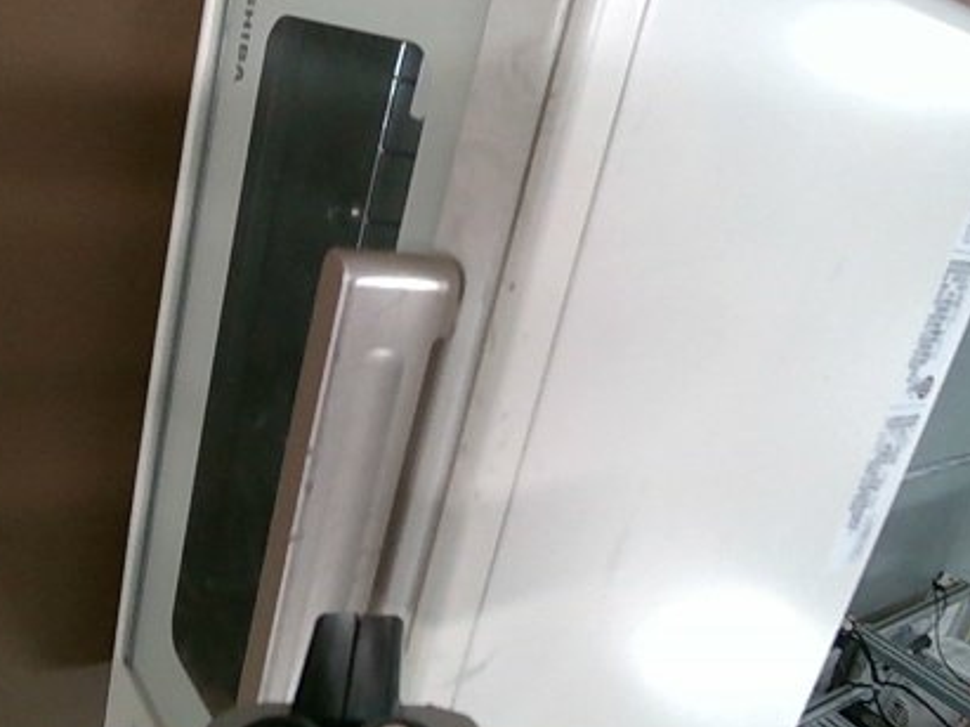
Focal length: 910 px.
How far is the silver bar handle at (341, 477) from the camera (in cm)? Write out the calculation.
True span ≈ 2.4 cm
Opposite edges: (284, 466), (395, 489)
Span in pixels = sqrt((395 - 284)^2 + (489 - 466)^2) = 113 px
Depth = focal length * true span / span in pixels = 910 * 2.4 / 113 = 19.3 cm
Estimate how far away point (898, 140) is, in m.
0.229
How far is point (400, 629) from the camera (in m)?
0.144
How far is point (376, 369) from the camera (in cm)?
18.2
